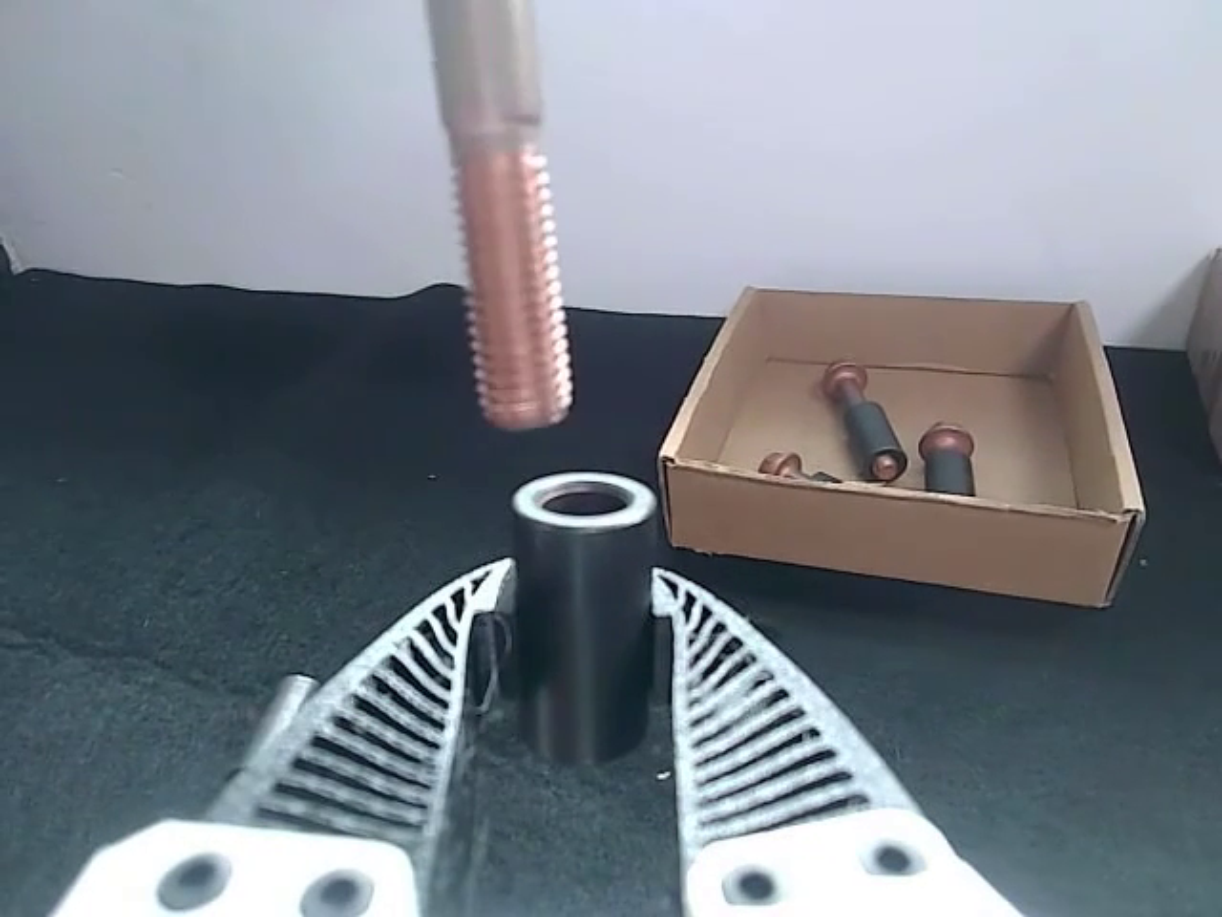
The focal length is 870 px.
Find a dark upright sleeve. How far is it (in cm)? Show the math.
Location: (583, 629)
Edge pixels: (585, 474), (585, 763)
Size in the image = 763 − 474 = 289 px
Physical size ≈ 4.1 cm
Distance = focal length × physical size ÷ size in the image = 870 × 4.1 ÷ 289 = 12.3 cm
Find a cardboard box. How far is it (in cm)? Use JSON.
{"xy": [879, 524], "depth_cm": 28.7}
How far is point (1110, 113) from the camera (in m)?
0.361
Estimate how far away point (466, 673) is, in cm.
10.5
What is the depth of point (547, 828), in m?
0.244
